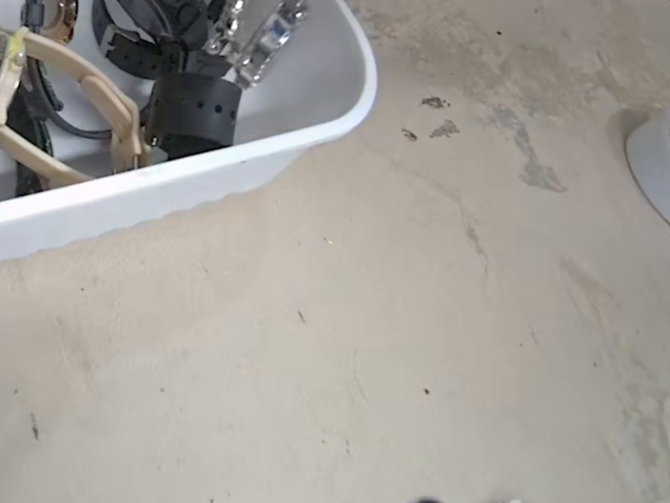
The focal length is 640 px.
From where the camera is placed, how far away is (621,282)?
1.360 ft

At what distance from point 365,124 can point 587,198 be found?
0.472ft

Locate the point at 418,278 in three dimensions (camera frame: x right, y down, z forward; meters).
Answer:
(0.033, 0.010, 0.331)

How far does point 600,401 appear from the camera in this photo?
0.36 metres

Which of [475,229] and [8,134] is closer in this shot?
[8,134]

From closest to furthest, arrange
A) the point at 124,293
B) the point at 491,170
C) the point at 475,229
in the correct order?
the point at 124,293 → the point at 475,229 → the point at 491,170

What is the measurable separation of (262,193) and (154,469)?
126 mm

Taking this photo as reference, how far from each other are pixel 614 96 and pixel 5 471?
18.03 inches

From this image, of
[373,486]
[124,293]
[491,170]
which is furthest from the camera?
[491,170]

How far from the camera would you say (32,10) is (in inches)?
8.50

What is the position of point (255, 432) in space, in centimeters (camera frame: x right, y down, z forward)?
(-3.1, 6.2, 24.8)

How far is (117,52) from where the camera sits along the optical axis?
0.903 feet

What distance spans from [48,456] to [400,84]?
0.28 metres

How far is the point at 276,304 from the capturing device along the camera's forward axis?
27.8 cm

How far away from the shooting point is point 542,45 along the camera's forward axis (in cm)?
50.1

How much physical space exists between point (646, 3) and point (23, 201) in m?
0.59

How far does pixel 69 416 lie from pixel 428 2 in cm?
35.4

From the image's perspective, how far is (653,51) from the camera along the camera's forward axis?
1.900 ft

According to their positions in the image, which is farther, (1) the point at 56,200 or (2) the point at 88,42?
(2) the point at 88,42

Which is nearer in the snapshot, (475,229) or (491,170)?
(475,229)

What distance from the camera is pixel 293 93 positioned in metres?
0.31

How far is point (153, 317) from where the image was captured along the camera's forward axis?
24.1 cm

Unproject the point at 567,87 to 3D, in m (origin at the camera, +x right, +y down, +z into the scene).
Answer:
(0.141, -0.104, 0.490)
